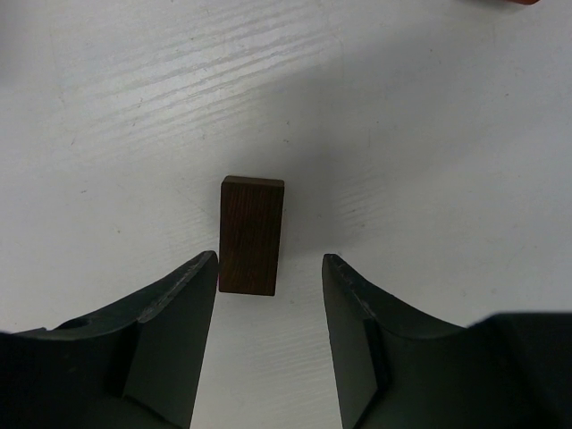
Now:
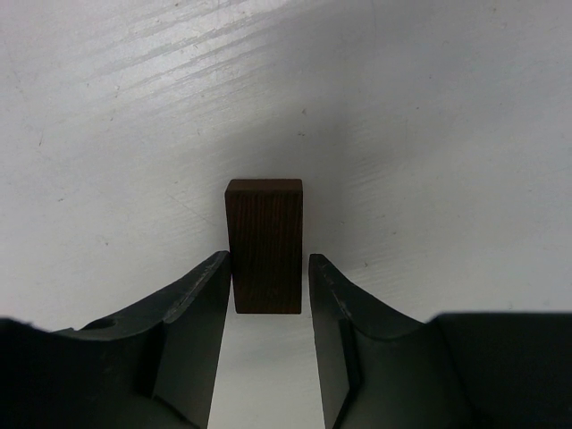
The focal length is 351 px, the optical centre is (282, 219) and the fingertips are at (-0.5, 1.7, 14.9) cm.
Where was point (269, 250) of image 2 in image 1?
[256, 234]
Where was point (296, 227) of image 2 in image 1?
[278, 214]
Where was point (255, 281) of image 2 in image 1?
[238, 262]
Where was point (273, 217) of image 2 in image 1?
[259, 205]
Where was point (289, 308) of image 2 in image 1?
[265, 290]
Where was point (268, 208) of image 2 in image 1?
[255, 199]
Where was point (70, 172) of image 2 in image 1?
[94, 168]
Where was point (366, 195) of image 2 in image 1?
[339, 193]
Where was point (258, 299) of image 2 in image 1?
[239, 280]
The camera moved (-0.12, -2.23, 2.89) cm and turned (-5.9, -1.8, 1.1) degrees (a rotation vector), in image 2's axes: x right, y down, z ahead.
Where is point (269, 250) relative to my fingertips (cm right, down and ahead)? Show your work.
In image 1: (256, 234)
Lens distortion: small
Without the rotation = (256, 234) rotated by (5.9, 1.8, -1.1) degrees = (267, 198)
Shift in y = 198 - 250 = -52 px
Pixels from centre = 198 - 219 = -21 px
Depth = (focal length × move down - pixels from centre × move ahead) / shift = (351 × (-2.23) - (-21) × 2.89) / (-52) = (-782.73 - (-60.69)) / (-52) = -722.04 / (-52) = 13.9 cm
Right of the camera = (x - centre x) × depth / focal length = (269 - 282) × 13.9 / 351 = -0.5 cm
Down from the camera = (y - centre y) × depth / focal length = (250 - 219) × 13.9 / 351 = 1.2 cm
From the fingertips = (right, down, depth) - fingertips = (-0.5, 1.2, 13.9) - (-0.5, 1.7, 14.9) = (0.0, -0.5, -1.0) cm
Between the fingers? maybe
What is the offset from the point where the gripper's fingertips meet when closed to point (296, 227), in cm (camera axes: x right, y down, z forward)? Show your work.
In image 1: (278, 214)
Lens distortion: small
Without the rotation = (278, 214) rotated by (5.9, 1.8, -1.1) degrees = (289, 178)
Shift in y = 178 - 227 = -49 px
Pixels from centre = 178 - 219 = -41 px
Depth = (focal length × move down - pixels from centre × move ahead) / shift = (351 × (-2.23) - (-41) × 2.89) / (-49) = (-782.73 - (-118.49)) / (-49) = -664.24 / (-49) = 13.6 cm
Right of the camera = (x - centre x) × depth / focal length = (296 - 282) × 13.6 / 351 = 0.5 cm
Down from the camera = (y - centre y) × depth / focal length = (227 - 219) × 13.6 / 351 = 0.3 cm
From the fingertips = (right, down, depth) - fingertips = (0.5, 0.3, 13.6) - (-0.5, 1.7, 14.9) = (1.0, -1.4, -1.3) cm
Between the fingers? no
